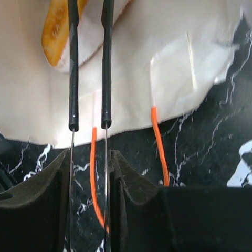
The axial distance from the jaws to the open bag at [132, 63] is 111 millimeters.
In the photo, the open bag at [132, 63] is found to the right of the gripper.
